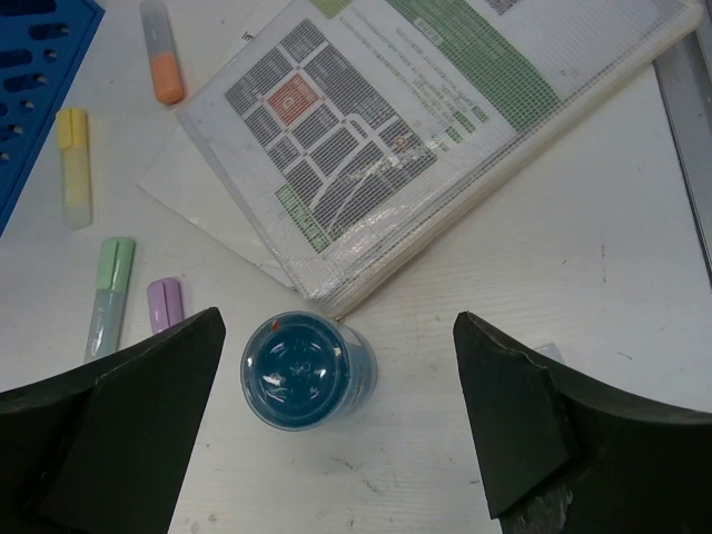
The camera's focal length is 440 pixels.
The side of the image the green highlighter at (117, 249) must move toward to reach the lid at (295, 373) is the right.
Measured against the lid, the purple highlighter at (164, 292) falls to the left in the image.
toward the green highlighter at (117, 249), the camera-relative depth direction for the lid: farther
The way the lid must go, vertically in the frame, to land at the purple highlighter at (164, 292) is up.
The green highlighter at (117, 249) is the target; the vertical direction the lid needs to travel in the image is up.
